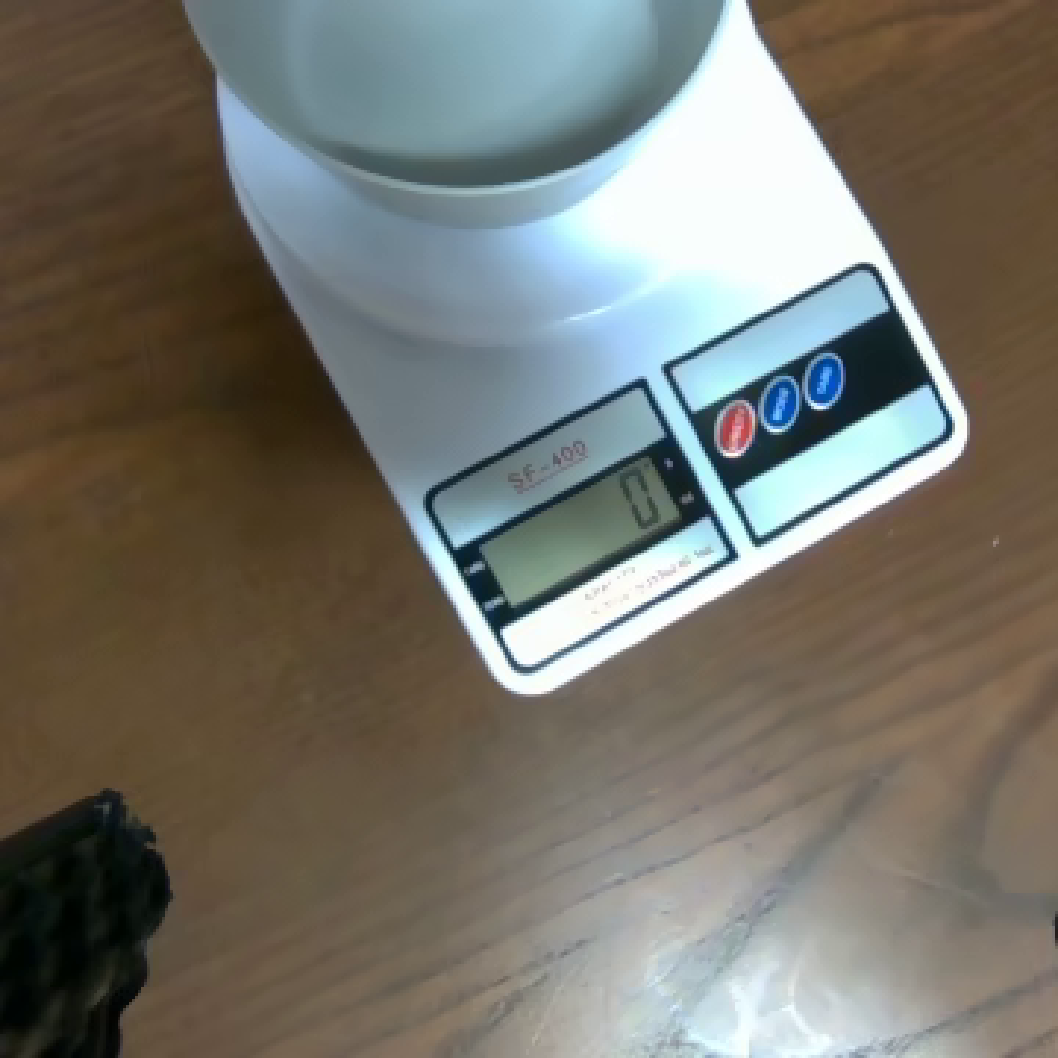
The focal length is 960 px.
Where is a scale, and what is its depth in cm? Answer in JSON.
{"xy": [642, 380], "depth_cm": 25.8}
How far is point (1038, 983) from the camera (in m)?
0.269
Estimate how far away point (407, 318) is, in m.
0.242
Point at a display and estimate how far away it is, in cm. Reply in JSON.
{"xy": [621, 509], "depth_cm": 25.7}
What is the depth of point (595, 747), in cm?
26.7
